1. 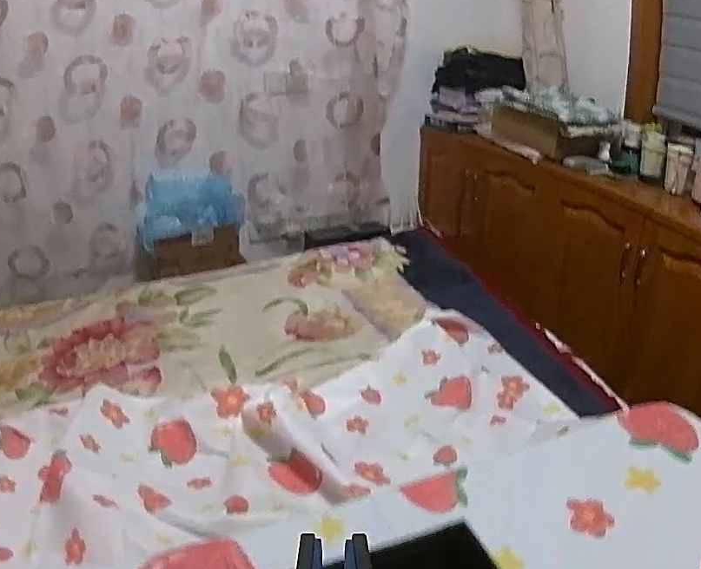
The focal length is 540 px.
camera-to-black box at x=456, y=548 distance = 0.24 m
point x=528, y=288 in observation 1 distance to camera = 1.80 m
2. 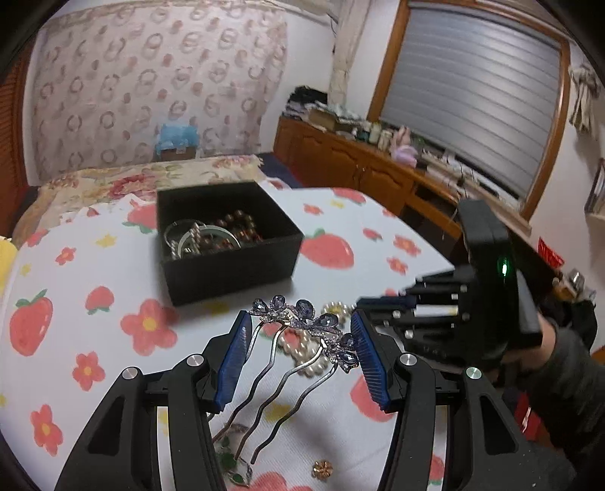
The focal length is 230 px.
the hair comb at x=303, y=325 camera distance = 0.12 m
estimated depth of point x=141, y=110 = 1.25 m
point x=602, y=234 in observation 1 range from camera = 1.46 m
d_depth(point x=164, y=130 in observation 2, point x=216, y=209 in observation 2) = 1.21 m
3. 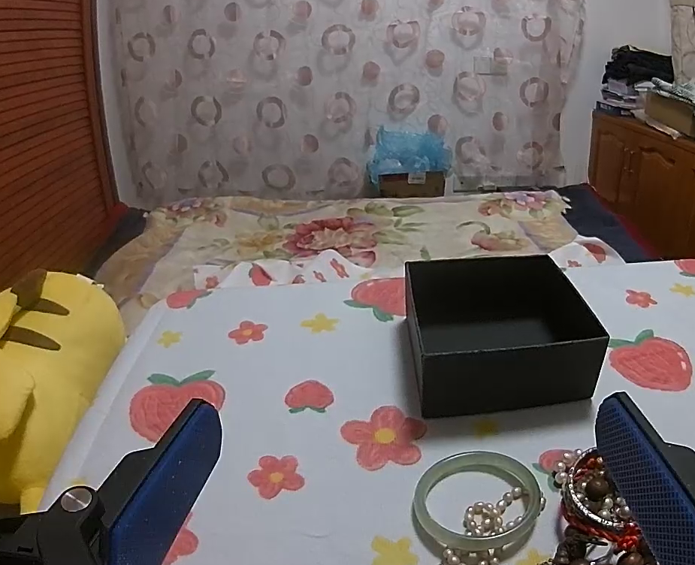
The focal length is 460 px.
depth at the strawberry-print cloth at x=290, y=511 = 0.25 m
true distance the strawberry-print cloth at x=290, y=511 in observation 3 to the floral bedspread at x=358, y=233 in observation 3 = 1.11 m
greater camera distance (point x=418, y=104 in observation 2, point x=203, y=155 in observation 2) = Point x=203, y=155 in observation 2
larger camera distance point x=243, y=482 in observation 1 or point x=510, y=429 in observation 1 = Point x=510, y=429 in observation 1
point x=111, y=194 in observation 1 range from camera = 1.83 m
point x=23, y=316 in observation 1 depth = 1.13 m
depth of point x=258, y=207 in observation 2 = 0.29 m
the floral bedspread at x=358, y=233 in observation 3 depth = 1.32 m
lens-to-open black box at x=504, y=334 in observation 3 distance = 0.38 m
